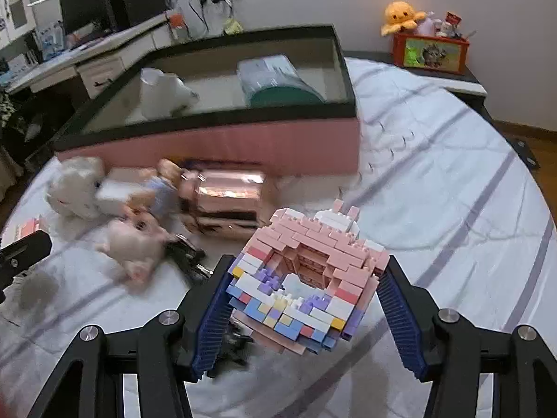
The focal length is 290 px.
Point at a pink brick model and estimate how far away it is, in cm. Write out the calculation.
Pixel: (320, 247)
Opposite edges: (246, 244), (368, 305)
Span in the image = sqrt((368 - 246)^2 + (305 - 244)^2) = 136 px
Physical span ≈ 4.8 cm
Distance from the camera = focal length * physical span / span in the image = 290 * 4.8 / 136 = 10.2 cm
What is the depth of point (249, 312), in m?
0.087
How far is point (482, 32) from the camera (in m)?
1.091
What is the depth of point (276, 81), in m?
0.213
